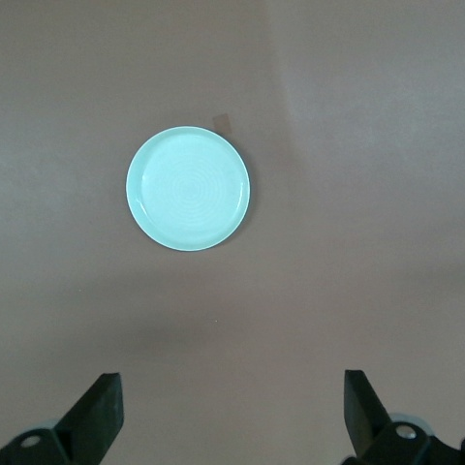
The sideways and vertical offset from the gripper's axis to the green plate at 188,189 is 9.8 centimetres to the left and 9.8 centimetres up.
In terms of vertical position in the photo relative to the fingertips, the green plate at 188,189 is further up.
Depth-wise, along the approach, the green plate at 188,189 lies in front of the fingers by 42.0 centimetres.
